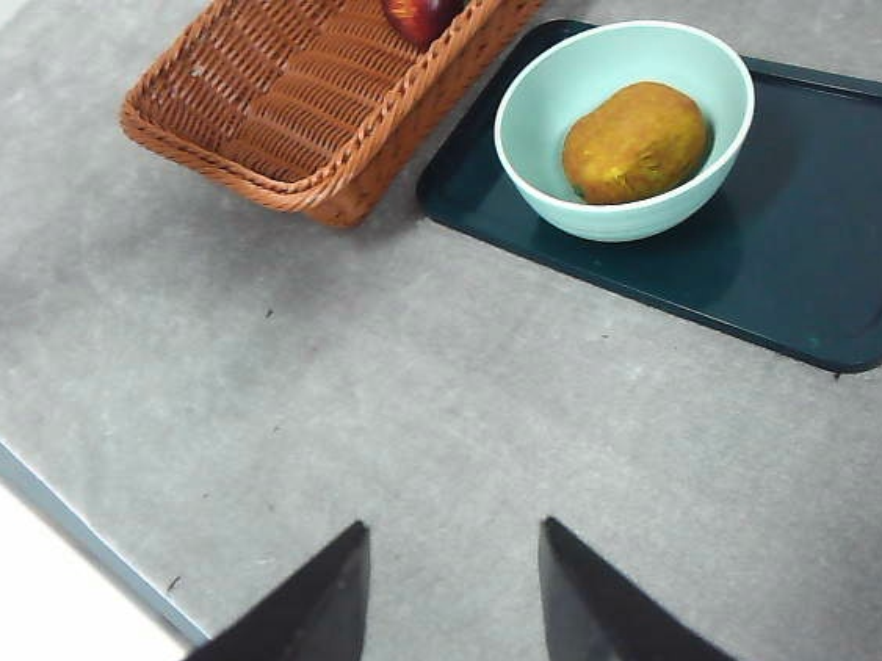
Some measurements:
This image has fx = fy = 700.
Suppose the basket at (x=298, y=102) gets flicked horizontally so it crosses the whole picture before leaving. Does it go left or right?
right

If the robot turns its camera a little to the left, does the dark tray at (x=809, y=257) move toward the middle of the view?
no

